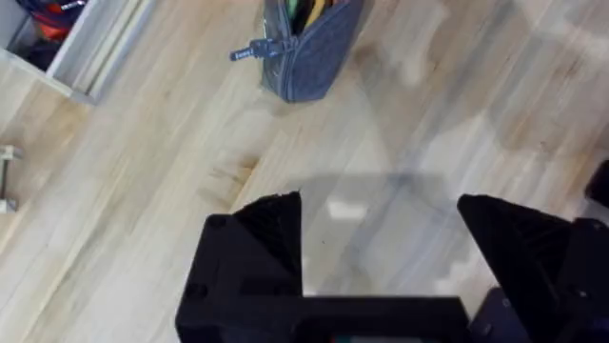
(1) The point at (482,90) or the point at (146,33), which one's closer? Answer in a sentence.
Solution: In the depth comparison of the point at (146,33) and the point at (482,90), the closer one is the point at (482,90).
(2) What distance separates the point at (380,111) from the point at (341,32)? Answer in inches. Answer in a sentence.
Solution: The point at (380,111) and the point at (341,32) sit about 4.0 in from each other.
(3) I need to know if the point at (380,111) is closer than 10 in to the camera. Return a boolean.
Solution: False
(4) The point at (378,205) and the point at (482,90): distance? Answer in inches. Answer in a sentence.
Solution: The Euclidean distance from the point at (378,205) to the point at (482,90) measures 6.8 in.
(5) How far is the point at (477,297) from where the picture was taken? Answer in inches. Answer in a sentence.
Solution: The z-distance from the camera to the point at (477,297) is 14.4 in.
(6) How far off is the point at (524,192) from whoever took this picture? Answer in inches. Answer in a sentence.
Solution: From where the picture was taken, the point at (524,192) is about 14.5 in away.
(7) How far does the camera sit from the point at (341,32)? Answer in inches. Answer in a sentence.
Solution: The point at (341,32) appears at a camera distance of 13.4 in.
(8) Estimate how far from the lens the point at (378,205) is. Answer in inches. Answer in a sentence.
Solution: The image puts the point at (378,205) at a depth of 15.3 in.
